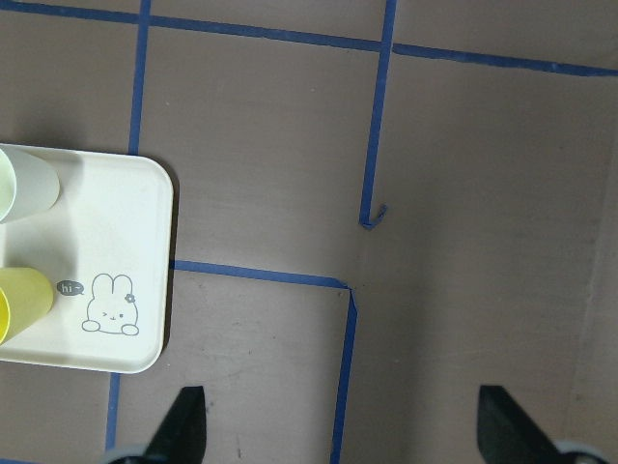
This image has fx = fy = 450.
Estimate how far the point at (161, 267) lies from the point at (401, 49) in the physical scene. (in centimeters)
32.5 cm
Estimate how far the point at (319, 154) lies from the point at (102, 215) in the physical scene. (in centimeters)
23.0 cm
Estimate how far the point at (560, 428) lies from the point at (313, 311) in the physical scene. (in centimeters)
29.0 cm
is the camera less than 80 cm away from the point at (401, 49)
yes
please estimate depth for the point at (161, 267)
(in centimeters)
46.2 cm
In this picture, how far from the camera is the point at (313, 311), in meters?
0.465 m
